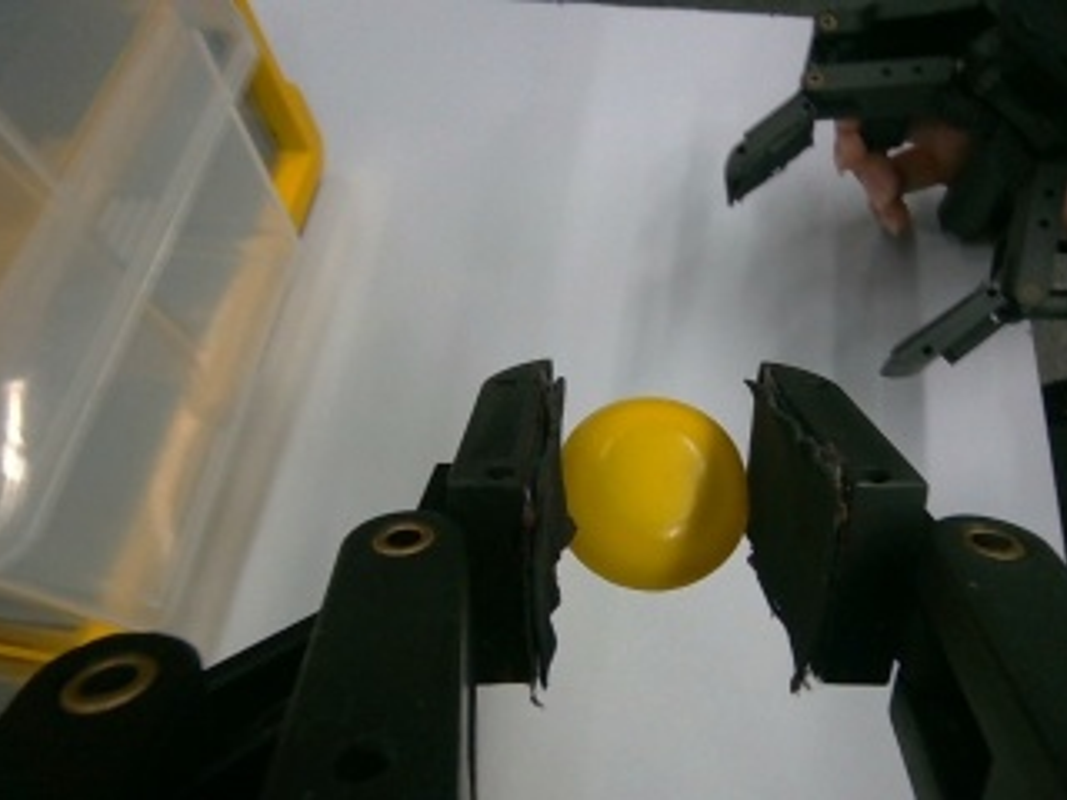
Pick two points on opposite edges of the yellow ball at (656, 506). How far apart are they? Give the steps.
Physical size ≈ 2.5 cm
Edge pixels: (645, 399), (666, 588)
Apparent size = sqrt((666 - 645)^2 + (588 - 399)^2) = 190 px
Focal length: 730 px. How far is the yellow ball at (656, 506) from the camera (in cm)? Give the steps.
Distance from the camera = focal length * physical size / apparent size = 730 * 2.5 / 190 = 9.6 cm
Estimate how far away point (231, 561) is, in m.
0.291
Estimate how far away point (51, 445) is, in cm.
21.5
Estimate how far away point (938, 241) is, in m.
0.350
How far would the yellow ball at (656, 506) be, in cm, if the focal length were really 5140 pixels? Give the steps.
Distance from the camera = focal length * physical size / apparent size = 5140 * 2.5 / 190 = 67.6 cm
